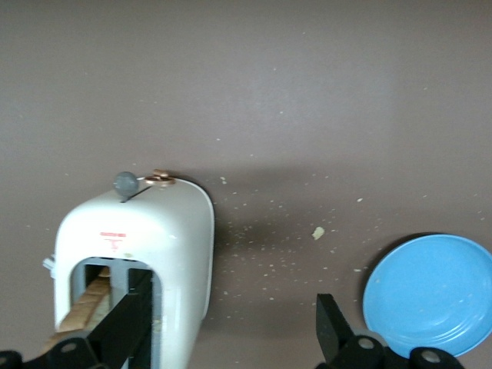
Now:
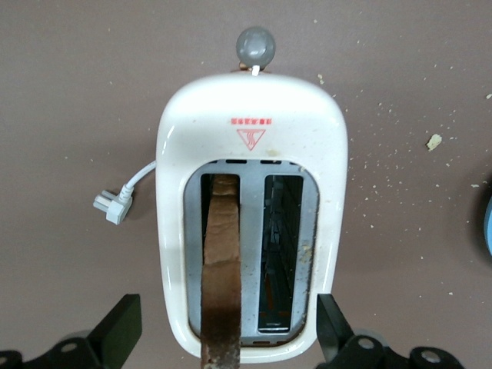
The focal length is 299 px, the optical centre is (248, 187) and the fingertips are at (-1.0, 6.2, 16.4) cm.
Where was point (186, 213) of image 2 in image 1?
[72, 289]
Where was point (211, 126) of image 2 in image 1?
[88, 236]
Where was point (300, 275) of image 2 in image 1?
[155, 341]
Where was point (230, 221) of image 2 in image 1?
[92, 300]
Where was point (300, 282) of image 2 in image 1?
[155, 346]
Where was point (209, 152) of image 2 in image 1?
[87, 252]
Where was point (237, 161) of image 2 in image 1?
[107, 258]
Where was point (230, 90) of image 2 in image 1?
[101, 213]
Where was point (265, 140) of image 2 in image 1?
[123, 246]
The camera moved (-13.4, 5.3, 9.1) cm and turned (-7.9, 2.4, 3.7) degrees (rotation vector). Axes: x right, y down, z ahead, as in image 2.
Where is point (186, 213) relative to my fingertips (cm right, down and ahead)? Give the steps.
In image 1: (72, 289)
Lens distortion: small
With the camera's turn undone = (72, 289) rotated by (7.9, -2.4, -3.7) degrees = (68, 258)
Shift in x = 68 − 186 = -118 px
Pixels from centre = 68 − 248 = -180 px
Depth = (focal length × move right − pixels from centre × move ahead) / shift = (299 × (-13.4) − (-180) × 9.1) / (-118) = (-4006.6 − (-1638)) / (-118) = -2368.6 / (-118) = 20.1 cm
Right of the camera = (x − centre x) × depth / focal length = (186 − 248) × 20.1 / 299 = -4.2 cm
Down from the camera = (y − centre y) × depth / focal length = (213 − 187) × 20.1 / 299 = 1.7 cm
Offset = (right, down, depth) − fingertips = (-4.2, 1.7, 20.1) − (-1.0, 6.2, 16.4) = (-3.2, -4.5, 3.7) cm
Between the fingers? no
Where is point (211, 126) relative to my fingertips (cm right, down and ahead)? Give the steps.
In image 1: (88, 236)
Lens distortion: small
With the camera's turn undone = (88, 236) rotated by (7.9, -2.4, -3.7) degrees = (76, 206)
Shift in x = 76 − 211 = -135 px
Pixels from centre = 76 − 248 = -172 px
Depth = (focal length × move right − pixels from centre × move ahead) / shift = (299 × (-13.4) − (-172) × 9.1) / (-135) = (-4006.6 − (-1565.2)) / (-135) = -2441.4 / (-135) = 18.1 cm
Right of the camera = (x − centre x) × depth / focal length = (211 − 248) × 18.1 / 299 = -2.2 cm
Down from the camera = (y − centre y) × depth / focal length = (126 − 187) × 18.1 / 299 = -3.7 cm
Offset = (right, down, depth) − fingertips = (-2.2, -3.7, 18.1) − (-1.0, 6.2, 16.4) = (-1.2, -9.9, 1.7) cm
Between the fingers? no
